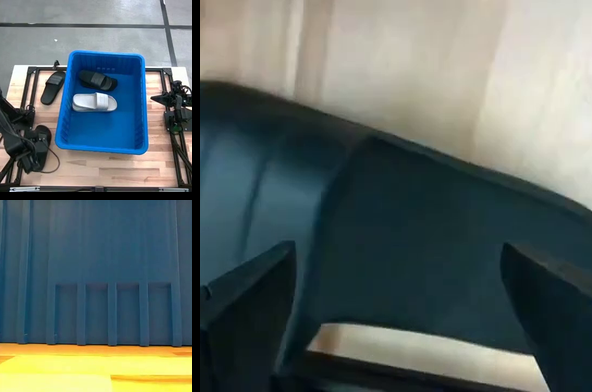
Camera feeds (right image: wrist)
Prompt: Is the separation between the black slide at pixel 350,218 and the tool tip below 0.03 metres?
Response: no

